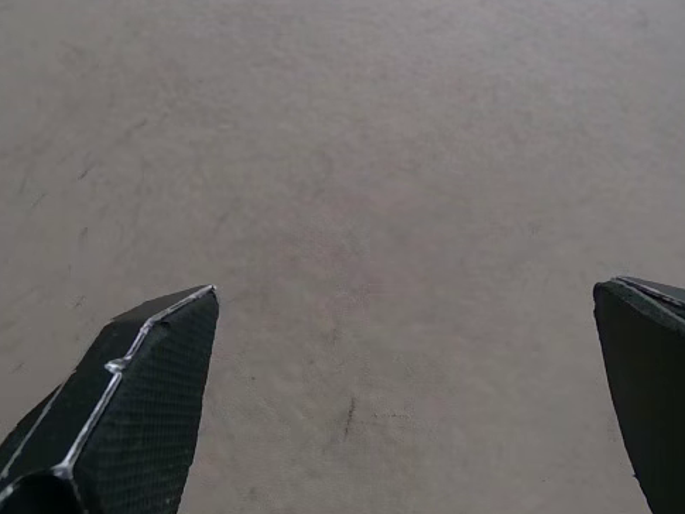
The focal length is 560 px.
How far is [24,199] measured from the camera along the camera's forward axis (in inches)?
6.60

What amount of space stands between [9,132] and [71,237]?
1.83 inches

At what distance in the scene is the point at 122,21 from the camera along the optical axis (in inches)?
7.83

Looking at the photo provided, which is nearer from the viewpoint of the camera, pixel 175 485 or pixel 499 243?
pixel 175 485

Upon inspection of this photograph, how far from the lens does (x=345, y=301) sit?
0.16 metres

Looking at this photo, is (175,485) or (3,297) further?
(3,297)

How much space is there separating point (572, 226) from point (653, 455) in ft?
0.34

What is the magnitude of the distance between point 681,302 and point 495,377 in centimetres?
7.7

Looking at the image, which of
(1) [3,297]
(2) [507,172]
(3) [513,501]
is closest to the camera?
(3) [513,501]

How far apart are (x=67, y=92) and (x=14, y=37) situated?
0.109 ft

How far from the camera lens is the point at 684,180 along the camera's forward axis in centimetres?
17.8

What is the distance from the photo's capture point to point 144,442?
0.07 metres

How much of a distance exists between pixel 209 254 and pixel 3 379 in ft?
0.20

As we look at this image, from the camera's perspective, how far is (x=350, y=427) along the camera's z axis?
143 mm

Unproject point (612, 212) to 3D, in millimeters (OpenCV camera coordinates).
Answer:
(86, -14, 172)

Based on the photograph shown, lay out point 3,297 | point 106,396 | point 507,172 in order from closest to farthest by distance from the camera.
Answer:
point 106,396
point 3,297
point 507,172

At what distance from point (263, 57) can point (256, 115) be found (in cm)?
2.6

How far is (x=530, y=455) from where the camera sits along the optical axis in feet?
0.46

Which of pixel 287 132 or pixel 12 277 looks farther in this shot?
pixel 287 132

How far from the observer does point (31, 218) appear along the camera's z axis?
16.5cm

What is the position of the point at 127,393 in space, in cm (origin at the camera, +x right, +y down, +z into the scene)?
(-2.6, 1.6, 6.8)

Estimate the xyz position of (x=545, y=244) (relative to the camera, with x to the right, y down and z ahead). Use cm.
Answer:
(6.2, -0.4, 16.7)

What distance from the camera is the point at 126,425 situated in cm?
6.8
